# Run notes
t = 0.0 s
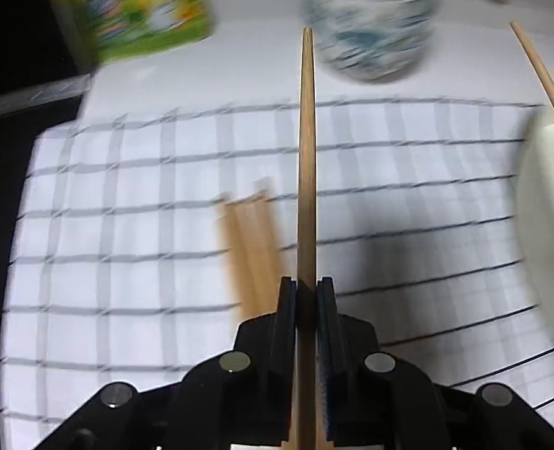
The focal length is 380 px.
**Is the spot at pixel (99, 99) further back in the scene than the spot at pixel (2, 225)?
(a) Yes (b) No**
a

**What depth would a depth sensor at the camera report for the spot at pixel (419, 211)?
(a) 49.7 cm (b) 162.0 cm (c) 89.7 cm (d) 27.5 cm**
d

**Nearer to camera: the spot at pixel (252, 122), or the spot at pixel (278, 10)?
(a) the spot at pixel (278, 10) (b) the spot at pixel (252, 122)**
b

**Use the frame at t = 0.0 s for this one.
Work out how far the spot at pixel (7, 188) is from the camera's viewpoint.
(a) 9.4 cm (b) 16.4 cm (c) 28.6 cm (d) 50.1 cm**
c

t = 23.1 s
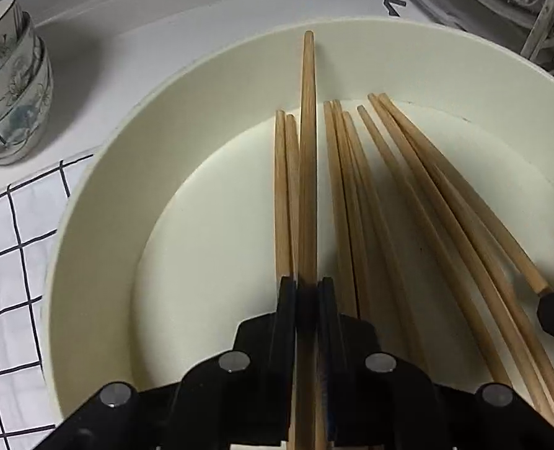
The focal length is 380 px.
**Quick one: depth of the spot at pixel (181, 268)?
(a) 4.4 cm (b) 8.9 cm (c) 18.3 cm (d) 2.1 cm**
c

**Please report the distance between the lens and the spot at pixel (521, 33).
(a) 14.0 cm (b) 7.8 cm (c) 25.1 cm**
c

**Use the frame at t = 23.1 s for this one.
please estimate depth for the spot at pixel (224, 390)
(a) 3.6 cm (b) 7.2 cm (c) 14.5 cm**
b

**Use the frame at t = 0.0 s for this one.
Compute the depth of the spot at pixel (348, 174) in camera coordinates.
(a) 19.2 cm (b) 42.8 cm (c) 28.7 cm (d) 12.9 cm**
c

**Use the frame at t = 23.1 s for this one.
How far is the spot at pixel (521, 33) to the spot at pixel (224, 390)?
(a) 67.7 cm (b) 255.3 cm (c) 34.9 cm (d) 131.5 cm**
c

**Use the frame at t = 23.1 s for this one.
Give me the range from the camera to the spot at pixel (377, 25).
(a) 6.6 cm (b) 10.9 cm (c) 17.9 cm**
c

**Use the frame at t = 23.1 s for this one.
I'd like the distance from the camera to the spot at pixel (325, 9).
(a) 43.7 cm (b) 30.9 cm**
b

